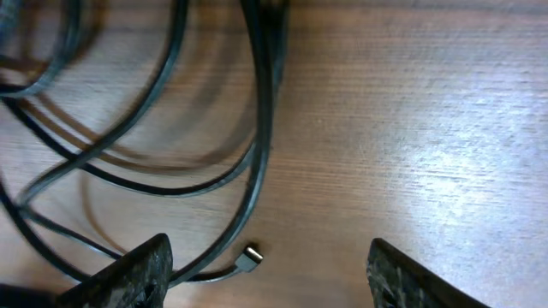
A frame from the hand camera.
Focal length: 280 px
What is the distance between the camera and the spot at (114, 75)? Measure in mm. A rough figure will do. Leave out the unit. 133
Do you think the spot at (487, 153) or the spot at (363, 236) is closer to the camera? spot at (487, 153)
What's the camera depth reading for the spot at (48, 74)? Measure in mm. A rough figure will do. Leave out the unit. 139
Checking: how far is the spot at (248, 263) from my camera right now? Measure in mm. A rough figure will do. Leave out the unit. 212
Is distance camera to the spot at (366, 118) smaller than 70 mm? no
